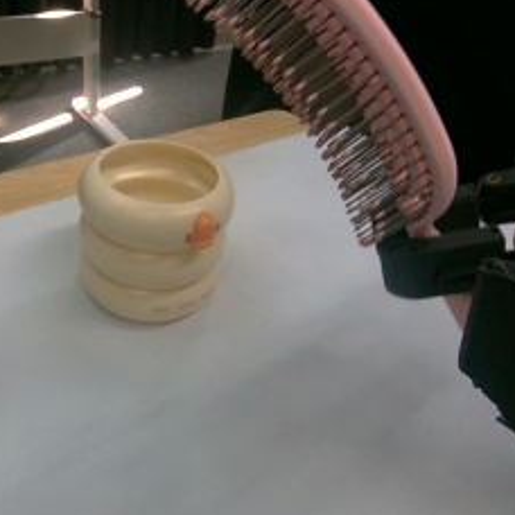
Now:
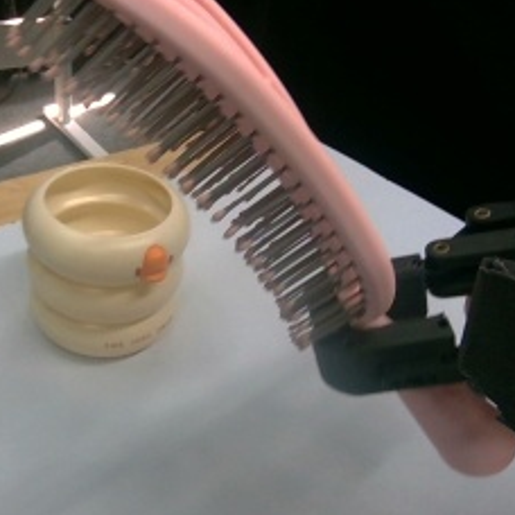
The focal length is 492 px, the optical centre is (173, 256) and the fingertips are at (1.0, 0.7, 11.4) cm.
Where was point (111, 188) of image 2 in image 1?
[158, 164]
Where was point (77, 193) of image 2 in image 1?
[128, 167]
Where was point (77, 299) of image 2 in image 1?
[129, 264]
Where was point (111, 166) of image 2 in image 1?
[159, 142]
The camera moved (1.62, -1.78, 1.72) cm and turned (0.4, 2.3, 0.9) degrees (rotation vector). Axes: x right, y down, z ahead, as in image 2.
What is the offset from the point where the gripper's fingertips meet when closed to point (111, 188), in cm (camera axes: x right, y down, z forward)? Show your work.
Match in image 1: (158, 164)
Lens distortion: small
With the camera's turn undone = (158, 164) rotated by (-0.4, -2.3, -0.9) degrees = (137, 168)
Shift in x = 137 - 111 = 26 px
Pixels from centre = 137 - 173 = -36 px
Depth = (focal length * move right - pixels from centre * move ahead) / shift = (492 * 1.62 - (-36) * 1.72) / 26 = (797.04 - (-61.92)) / 26 = 858.96 / 26 = 33.0 cm
Right of the camera = (x - centre x) * depth / focal length = (111 - 173) * 33.0 / 492 = -4.2 cm
Down from the camera = (y - centre y) * depth / focal length = (188 - 256) * 33.0 / 492 = -4.6 cm
Offset = (right, down, depth) - fingertips = (-4.2, -4.6, 33.0) - (1.0, 0.7, 11.4) = (-5.2, -5.3, 21.6) cm
Is that point where the fingertips would close? no
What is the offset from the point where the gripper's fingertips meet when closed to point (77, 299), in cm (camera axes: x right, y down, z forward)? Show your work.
Match in image 1: (129, 264)
Lens distortion: small
With the camera's turn undone = (129, 264) rotated by (-0.4, -2.3, -0.9) degrees = (109, 268)
Shift in x = 109 - 77 = 32 px
Pixels from centre = 109 - 173 = -64 px
Depth = (focal length * move right - pixels from centre * move ahead) / shift = (492 * 1.62 - (-64) * 1.72) / 32 = (797.04 - (-110.08)) / 32 = 907.12 / 32 = 28.3 cm
Right of the camera = (x - centre x) * depth / focal length = (77 - 173) * 28.3 / 492 = -5.5 cm
Down from the camera = (y - centre y) * depth / focal length = (299 - 256) * 28.3 / 492 = 2.5 cm
Offset = (right, down, depth) - fingertips = (-5.5, 2.5, 28.3) - (1.0, 0.7, 11.4) = (-6.5, 1.8, 16.9) cm
Is that point where the fingertips would close? no
